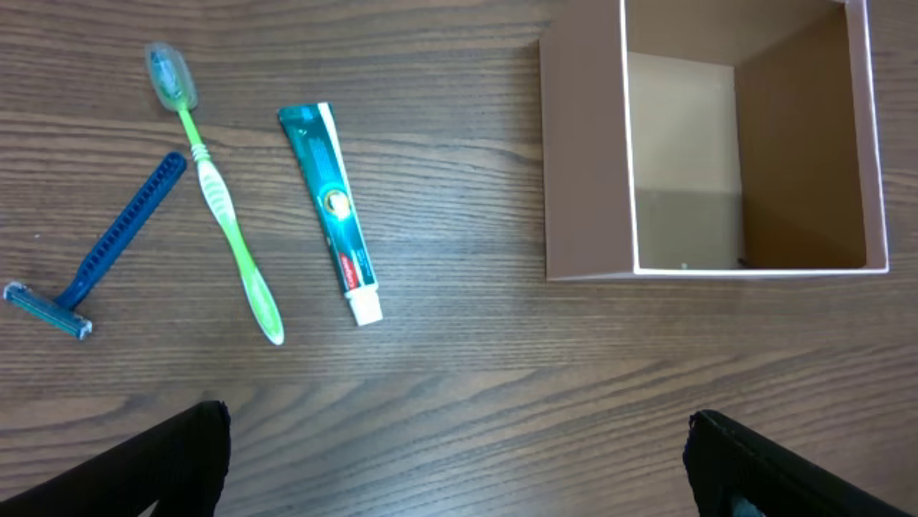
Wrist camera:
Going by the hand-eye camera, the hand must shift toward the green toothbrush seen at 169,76 up.
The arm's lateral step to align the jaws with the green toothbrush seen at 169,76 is 16.5 centimetres to the left.
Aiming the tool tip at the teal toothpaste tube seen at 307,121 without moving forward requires 9.7 centimetres to the left and 2.2 centimetres up.
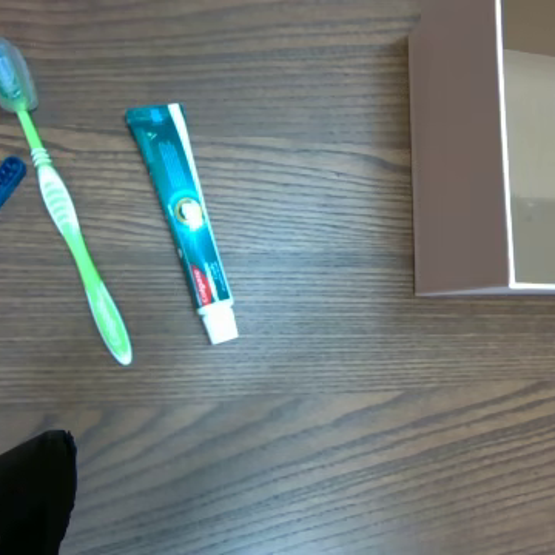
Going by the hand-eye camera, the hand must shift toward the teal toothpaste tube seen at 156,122 up.
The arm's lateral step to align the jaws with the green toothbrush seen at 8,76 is 16.6 centimetres to the left.
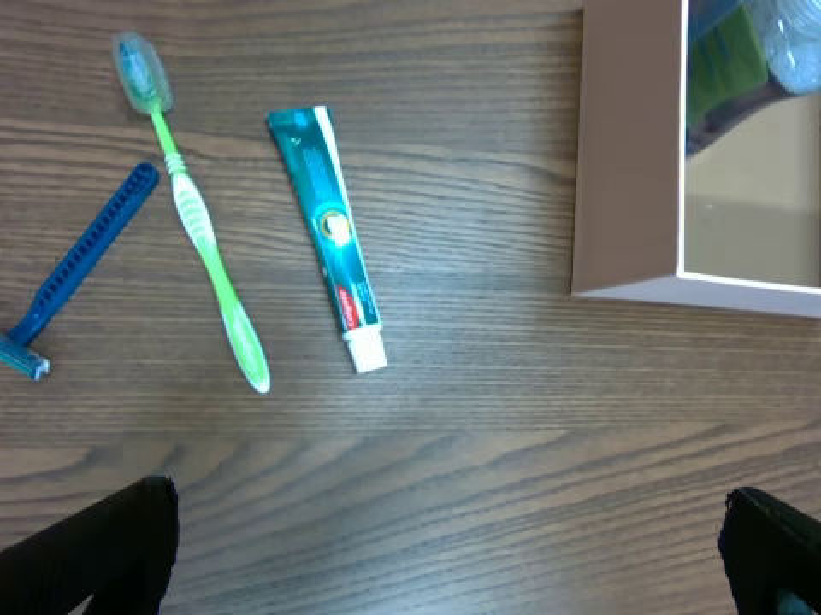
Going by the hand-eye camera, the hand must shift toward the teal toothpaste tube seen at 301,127 up.
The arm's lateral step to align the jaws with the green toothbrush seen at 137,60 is 15.0 centimetres to the left.
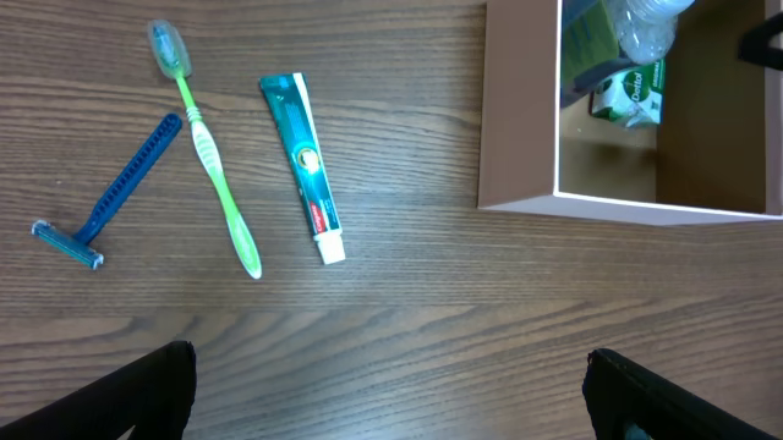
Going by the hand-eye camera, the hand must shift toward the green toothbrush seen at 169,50 up.
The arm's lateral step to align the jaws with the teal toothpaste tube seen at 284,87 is 8.0 centimetres to the left.
